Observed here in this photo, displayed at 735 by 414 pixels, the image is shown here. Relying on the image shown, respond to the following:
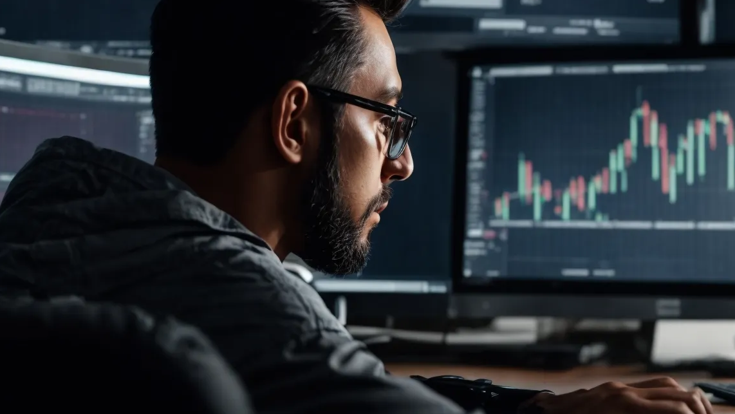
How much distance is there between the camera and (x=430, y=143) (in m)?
1.90

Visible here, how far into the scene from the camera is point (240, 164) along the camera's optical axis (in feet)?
3.42

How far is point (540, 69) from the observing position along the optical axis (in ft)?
5.69

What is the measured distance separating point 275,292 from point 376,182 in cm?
42

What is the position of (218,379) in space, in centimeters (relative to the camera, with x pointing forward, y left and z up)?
(54, 8, -9)

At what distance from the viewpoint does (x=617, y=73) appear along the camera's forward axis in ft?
5.55

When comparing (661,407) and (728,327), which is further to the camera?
(728,327)

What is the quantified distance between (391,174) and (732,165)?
691 millimetres

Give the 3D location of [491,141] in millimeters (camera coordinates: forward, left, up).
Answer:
(1757, -219, 116)

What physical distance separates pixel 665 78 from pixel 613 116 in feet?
0.36

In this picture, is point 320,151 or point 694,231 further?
point 694,231

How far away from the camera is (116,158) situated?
89 centimetres

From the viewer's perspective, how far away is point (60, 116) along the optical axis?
1708 millimetres

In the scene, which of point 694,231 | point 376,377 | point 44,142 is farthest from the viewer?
point 694,231

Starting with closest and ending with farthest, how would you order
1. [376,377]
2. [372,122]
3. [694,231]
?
1. [376,377]
2. [372,122]
3. [694,231]

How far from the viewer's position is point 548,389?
1.27m

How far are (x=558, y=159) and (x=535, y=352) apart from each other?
1.09ft

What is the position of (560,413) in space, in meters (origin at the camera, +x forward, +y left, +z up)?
(1.01, -0.19, -0.21)

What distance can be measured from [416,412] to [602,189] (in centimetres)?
108

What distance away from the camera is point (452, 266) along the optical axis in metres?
1.76

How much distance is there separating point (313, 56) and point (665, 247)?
0.86 metres

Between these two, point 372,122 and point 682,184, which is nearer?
point 372,122

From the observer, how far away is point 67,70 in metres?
1.70
